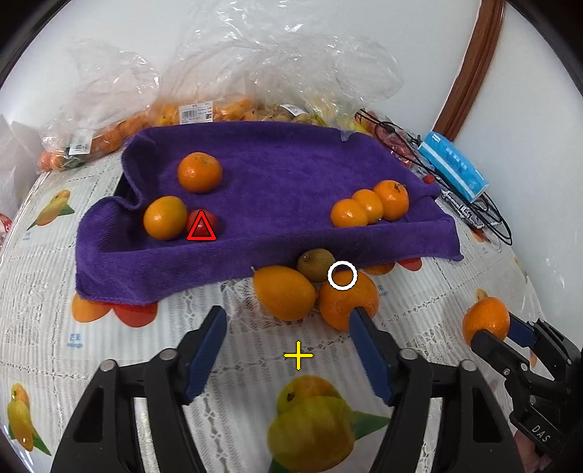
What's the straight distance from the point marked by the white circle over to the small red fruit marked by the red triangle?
105 millimeters

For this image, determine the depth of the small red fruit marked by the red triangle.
154 millimeters

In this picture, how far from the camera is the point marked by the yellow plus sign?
132 millimeters

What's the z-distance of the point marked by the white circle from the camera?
143 millimeters

